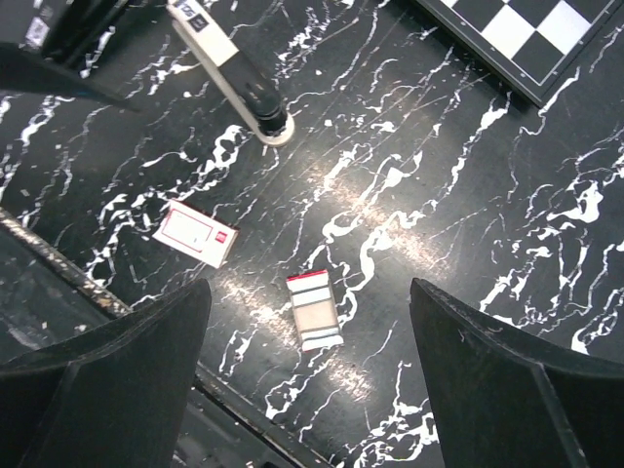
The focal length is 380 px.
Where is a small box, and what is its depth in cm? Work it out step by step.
Location: (189, 231)
Endpoints: (165, 219), (228, 250)
Apparent size = √((228 − 165)² + (250 − 219)²) = 70 px
True size ≈ 6.6 cm
Depth = focal length × true size ÷ apparent size = 380 × 6.6 ÷ 70 = 35.8 cm
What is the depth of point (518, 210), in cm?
36.2
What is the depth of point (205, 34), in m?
0.318
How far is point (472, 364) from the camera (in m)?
0.092
